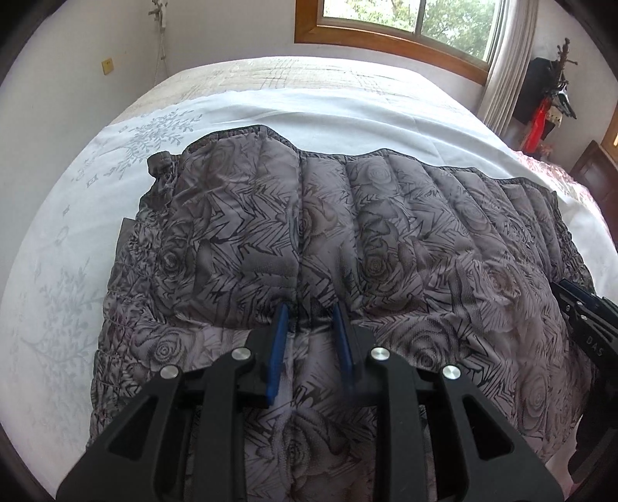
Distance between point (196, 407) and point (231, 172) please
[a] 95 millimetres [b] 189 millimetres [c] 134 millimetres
c
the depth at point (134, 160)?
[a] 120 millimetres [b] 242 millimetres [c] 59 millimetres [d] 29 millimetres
b
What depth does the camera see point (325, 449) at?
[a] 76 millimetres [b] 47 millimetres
a
